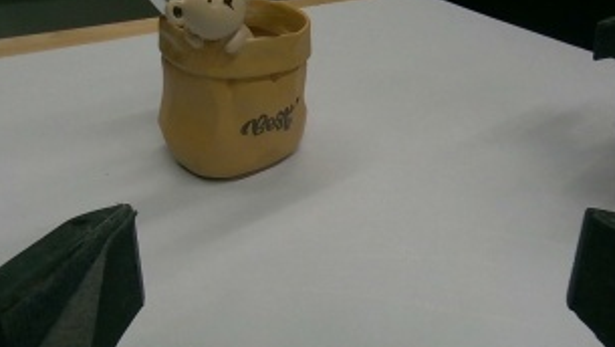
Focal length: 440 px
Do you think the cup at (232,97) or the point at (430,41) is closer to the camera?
The cup at (232,97)

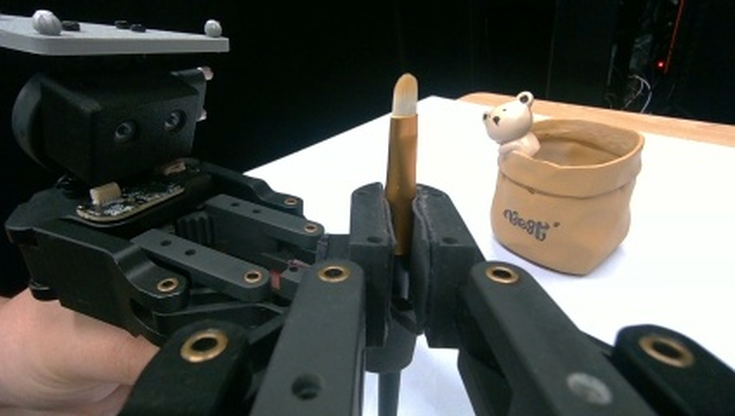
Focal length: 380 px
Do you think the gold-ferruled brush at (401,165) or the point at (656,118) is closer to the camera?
The gold-ferruled brush at (401,165)

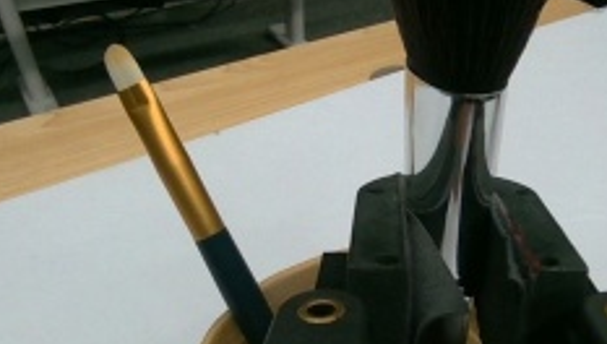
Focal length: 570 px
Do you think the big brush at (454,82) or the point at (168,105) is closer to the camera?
The big brush at (454,82)

